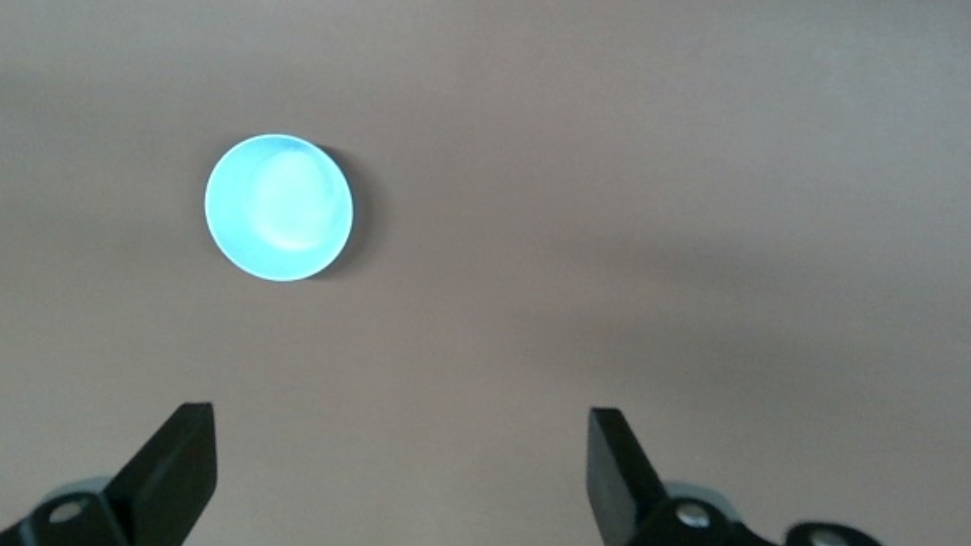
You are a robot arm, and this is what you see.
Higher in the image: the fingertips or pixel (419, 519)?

the fingertips

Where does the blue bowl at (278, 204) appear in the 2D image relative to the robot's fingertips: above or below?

above

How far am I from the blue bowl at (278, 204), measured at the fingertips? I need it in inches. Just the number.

15.8

